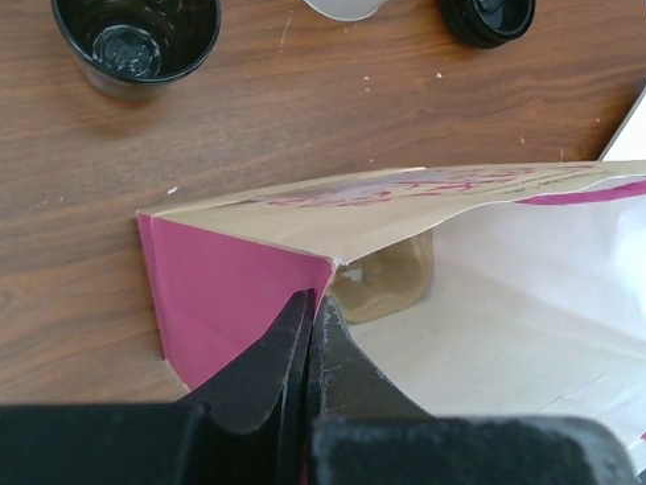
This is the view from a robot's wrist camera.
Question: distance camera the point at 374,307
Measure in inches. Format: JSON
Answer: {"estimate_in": 14.8}

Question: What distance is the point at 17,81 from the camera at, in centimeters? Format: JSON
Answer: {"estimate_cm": 34.3}

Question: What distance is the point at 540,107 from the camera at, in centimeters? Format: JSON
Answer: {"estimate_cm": 54.5}

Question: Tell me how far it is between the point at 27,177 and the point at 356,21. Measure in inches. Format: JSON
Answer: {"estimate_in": 11.5}

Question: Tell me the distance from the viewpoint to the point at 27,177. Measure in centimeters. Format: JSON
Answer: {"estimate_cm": 34.5}

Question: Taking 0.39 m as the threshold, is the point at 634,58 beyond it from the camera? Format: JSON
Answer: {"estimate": true}

